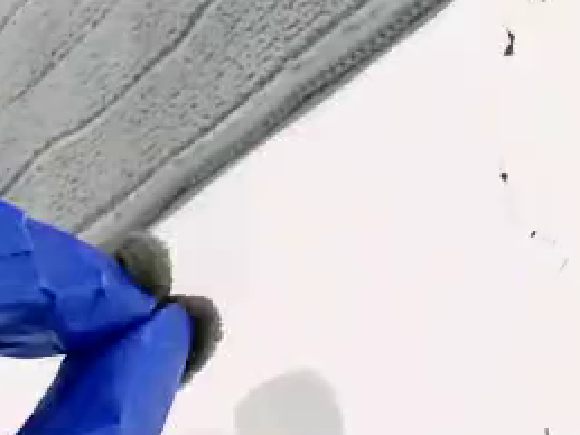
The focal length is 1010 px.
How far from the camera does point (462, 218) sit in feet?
0.471

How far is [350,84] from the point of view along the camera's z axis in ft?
0.541

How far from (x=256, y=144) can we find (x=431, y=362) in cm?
5.3

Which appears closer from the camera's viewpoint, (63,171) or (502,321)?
(502,321)

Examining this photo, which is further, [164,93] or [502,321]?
[164,93]

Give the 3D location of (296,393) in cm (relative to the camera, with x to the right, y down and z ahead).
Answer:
(0.1, 2.7, 15.3)

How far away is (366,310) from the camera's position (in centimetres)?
15.0

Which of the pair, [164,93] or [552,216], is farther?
[164,93]

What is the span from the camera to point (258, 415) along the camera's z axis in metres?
0.157

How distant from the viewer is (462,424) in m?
0.134

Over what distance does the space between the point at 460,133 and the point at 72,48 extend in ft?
0.335

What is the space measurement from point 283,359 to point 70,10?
105 millimetres

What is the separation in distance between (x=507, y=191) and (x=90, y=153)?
94 millimetres

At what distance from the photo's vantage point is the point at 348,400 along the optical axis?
0.147 m

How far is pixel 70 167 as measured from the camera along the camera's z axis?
205mm

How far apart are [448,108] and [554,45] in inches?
0.69

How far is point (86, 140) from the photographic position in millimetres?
204

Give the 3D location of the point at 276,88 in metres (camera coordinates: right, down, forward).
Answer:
(-0.002, -0.022, 0.174)

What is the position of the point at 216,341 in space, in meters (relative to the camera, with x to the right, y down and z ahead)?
(-0.012, 0.020, 0.164)

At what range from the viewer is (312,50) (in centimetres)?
17.1
